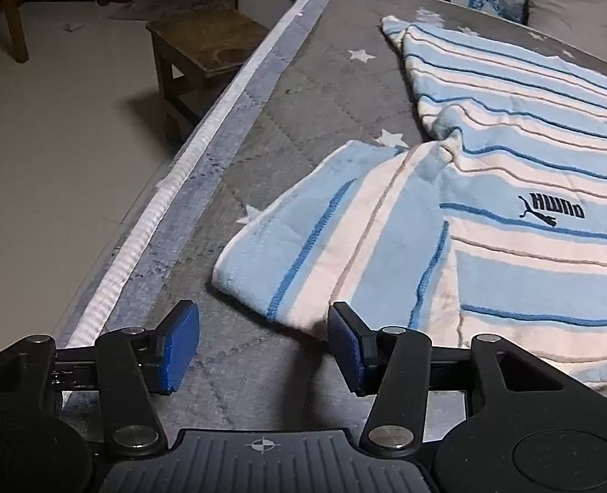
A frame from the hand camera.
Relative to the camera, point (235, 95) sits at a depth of 30.2 centimetres.
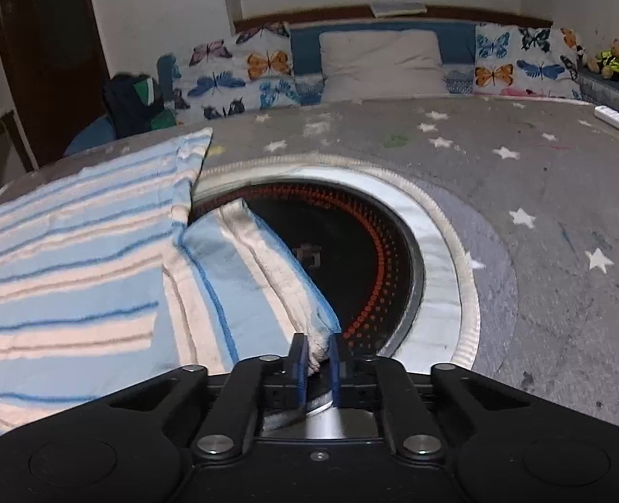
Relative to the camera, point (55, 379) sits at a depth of 16.3 centimetres.
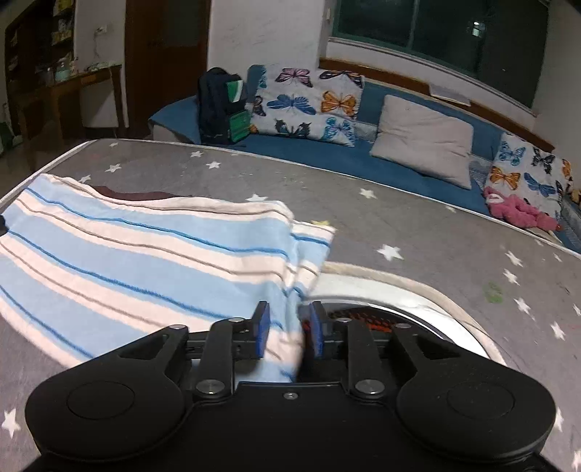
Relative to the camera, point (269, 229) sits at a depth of 22.7 centimetres.
